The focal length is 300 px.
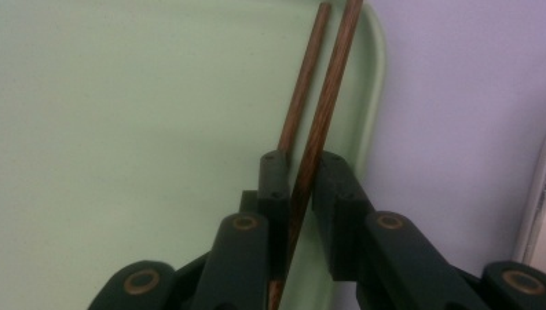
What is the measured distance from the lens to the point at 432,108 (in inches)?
4.08

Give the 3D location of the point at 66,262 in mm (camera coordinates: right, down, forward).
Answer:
(-102, 53, 146)

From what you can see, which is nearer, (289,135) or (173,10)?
(289,135)

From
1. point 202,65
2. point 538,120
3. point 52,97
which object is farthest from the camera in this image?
point 52,97

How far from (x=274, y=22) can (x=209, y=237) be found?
3.39 inches

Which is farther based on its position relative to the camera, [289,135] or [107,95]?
[107,95]

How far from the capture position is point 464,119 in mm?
101

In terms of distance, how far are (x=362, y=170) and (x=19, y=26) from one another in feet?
0.586

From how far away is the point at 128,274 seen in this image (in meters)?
0.059

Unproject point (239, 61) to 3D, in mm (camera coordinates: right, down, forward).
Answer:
(-13, -38, 120)

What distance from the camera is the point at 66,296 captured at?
0.482ft

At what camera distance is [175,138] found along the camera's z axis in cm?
12.9

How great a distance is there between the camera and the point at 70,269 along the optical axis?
146 mm

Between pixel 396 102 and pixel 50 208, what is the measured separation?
167mm

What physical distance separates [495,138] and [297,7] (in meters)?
0.083

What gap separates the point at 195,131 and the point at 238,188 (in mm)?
31

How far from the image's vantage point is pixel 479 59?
3.91 inches

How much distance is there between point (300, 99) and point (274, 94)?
16 millimetres

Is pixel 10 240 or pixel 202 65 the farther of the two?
pixel 10 240

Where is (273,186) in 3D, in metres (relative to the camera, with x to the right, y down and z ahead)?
(0.000, 0.008, 0.078)

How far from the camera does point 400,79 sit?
4.17 inches

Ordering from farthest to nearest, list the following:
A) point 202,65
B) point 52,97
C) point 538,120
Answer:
point 52,97, point 202,65, point 538,120

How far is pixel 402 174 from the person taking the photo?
0.350ft
